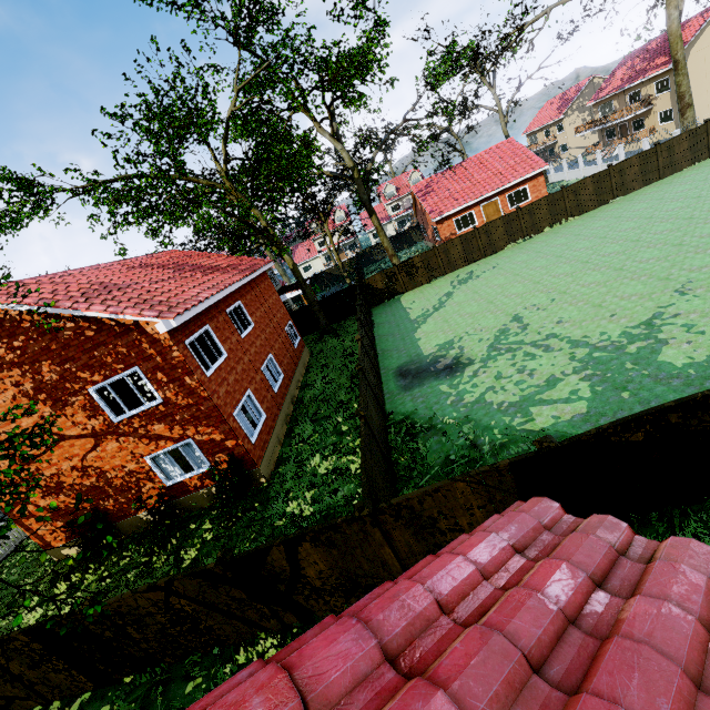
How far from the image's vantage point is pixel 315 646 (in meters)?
1.92

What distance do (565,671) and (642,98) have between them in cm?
5845

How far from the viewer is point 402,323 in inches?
883

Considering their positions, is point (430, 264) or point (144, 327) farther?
point (430, 264)

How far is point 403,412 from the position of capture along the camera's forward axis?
44.1 ft

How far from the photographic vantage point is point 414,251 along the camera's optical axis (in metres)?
43.6

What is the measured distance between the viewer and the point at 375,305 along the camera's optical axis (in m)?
29.0

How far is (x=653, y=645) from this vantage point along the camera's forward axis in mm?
1870

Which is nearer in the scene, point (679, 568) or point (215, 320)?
point (679, 568)

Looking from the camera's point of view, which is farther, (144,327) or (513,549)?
(144,327)

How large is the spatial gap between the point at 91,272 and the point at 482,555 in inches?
679

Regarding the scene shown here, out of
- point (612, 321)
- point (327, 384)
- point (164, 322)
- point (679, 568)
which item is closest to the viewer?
point (679, 568)

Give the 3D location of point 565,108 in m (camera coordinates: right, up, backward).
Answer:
(32.14, 37.74, -54.28)

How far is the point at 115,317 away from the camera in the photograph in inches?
412

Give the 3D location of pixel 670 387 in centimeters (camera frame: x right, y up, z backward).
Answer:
(808, -84, -909)

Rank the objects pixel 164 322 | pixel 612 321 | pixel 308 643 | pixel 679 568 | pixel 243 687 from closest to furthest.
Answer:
pixel 243 687
pixel 308 643
pixel 679 568
pixel 164 322
pixel 612 321

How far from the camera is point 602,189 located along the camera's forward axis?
2580 cm

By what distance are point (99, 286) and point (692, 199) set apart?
29320mm

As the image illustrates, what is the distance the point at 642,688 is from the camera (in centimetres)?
163

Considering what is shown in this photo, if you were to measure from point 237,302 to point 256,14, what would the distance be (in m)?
16.3

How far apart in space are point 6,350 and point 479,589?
14803mm

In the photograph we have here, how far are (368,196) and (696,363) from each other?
2857 centimetres

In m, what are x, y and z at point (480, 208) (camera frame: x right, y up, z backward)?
(11.51, 13.43, -32.44)
